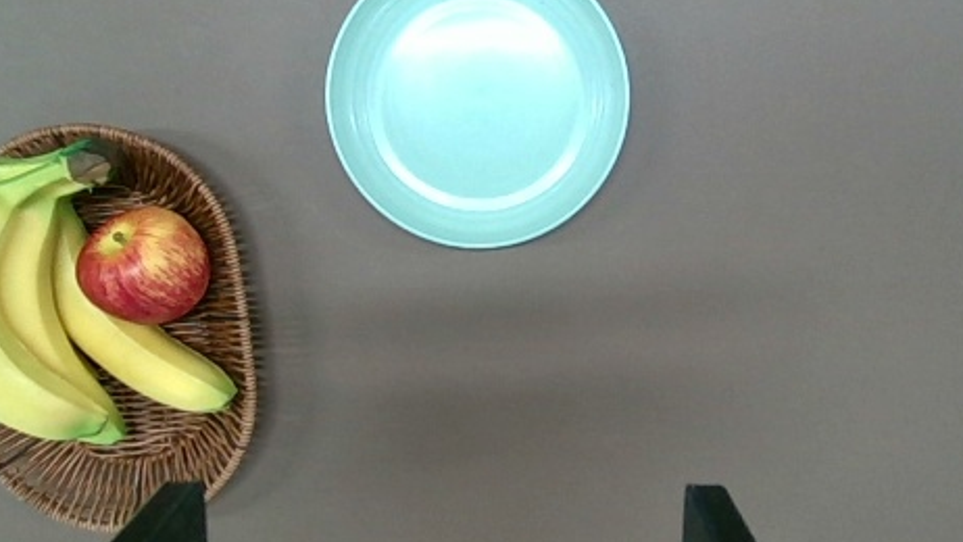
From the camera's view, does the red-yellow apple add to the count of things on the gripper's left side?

yes

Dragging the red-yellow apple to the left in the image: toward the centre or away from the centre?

away from the centre

